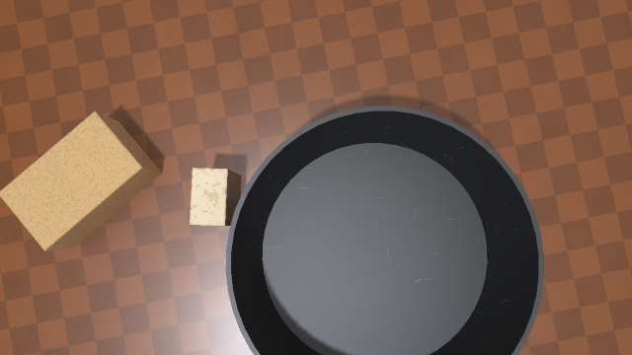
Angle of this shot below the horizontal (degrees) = 86°
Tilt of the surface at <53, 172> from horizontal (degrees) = 0°
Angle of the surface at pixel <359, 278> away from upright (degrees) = 90°
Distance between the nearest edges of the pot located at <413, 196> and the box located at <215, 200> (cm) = 0.8 centimetres
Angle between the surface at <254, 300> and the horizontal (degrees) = 82°
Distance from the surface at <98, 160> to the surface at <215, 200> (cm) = 9.3 centimetres
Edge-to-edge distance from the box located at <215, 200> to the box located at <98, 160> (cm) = 3.9 centimetres
